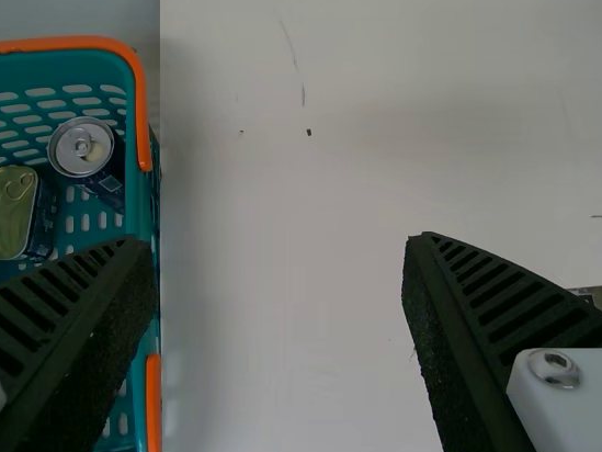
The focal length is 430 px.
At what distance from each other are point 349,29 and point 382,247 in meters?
0.21

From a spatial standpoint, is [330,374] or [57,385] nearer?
[57,385]

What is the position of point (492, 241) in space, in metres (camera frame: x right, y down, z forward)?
(0.156, 0.013, 0.344)

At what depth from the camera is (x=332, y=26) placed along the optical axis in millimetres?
389

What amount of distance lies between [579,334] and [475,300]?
1.9cm

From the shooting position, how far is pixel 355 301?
334 mm

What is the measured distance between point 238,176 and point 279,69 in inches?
4.19

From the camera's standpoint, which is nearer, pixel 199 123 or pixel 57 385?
pixel 57 385

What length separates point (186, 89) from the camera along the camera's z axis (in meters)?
0.38

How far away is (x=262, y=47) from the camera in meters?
0.39

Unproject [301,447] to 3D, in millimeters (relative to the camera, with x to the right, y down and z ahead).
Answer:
(0, 158, 311)

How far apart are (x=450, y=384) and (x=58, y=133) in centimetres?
36.9

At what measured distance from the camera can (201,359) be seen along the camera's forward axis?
1.067 ft

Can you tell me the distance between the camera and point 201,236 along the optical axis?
346 mm

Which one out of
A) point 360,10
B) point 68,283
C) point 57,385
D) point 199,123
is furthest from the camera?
point 360,10

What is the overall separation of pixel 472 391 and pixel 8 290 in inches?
3.60

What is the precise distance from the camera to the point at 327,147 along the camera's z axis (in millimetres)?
363

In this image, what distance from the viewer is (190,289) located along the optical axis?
1.106ft

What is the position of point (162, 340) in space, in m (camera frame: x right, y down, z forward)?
(-0.105, 0.087, 0.329)

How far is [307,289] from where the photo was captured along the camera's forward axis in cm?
33.6

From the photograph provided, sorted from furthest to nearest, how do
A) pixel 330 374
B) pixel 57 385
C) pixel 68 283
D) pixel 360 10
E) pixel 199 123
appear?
1. pixel 360 10
2. pixel 199 123
3. pixel 330 374
4. pixel 68 283
5. pixel 57 385

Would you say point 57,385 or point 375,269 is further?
point 375,269
